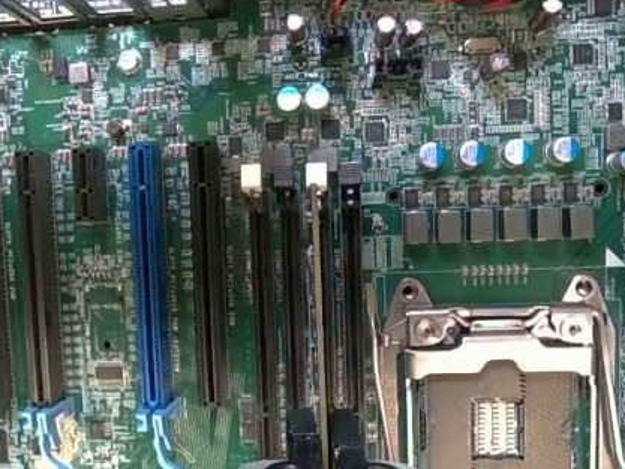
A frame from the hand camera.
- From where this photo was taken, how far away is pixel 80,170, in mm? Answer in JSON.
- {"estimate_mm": 193}
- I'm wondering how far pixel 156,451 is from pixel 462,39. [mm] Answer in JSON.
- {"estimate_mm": 169}
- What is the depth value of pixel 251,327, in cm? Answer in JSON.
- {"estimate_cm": 20}
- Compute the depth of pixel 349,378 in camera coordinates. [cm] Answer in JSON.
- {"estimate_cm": 20}
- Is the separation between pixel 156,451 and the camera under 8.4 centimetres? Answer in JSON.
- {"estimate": false}
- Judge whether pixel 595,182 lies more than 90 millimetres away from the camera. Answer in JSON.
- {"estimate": true}
